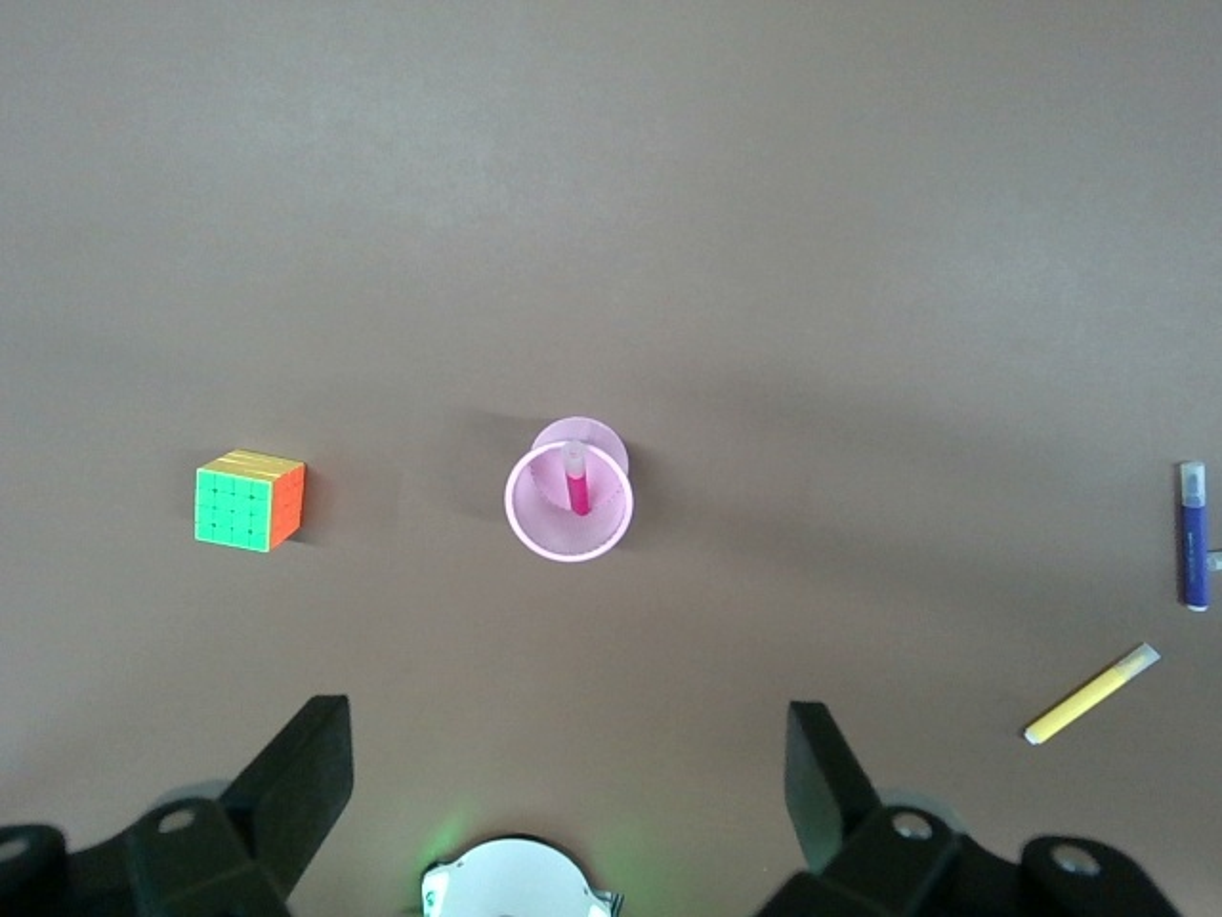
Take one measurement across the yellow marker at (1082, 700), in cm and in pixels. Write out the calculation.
True size: about 13.2 cm
Edges: (1028, 739), (1153, 650)
Apparent size = sqrt((1153 - 1028)^2 + (739 - 650)^2) = 153 px
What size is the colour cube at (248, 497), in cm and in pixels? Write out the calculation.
True size: about 8.0 cm
Edges: (243, 547), (253, 452)
Apparent size = sqrt((253 - 243)^2 + (547 - 452)^2) = 96 px
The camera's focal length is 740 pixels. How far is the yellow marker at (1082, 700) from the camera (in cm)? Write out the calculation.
Distance = focal length * true size / apparent size = 740 * 13.2 / 153 = 63.8 cm
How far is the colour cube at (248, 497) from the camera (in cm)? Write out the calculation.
Distance = focal length * true size / apparent size = 740 * 8.0 / 96 = 61.7 cm
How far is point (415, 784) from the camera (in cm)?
70.8
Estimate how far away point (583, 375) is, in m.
0.600
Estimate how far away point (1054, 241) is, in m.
0.561
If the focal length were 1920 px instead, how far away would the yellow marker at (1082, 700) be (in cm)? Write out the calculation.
Distance = focal length * true size / apparent size = 1920 * 13.2 / 153 = 165.6 cm
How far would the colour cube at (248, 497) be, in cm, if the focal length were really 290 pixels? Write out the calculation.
Distance = focal length * true size / apparent size = 290 * 8.0 / 96 = 24.2 cm
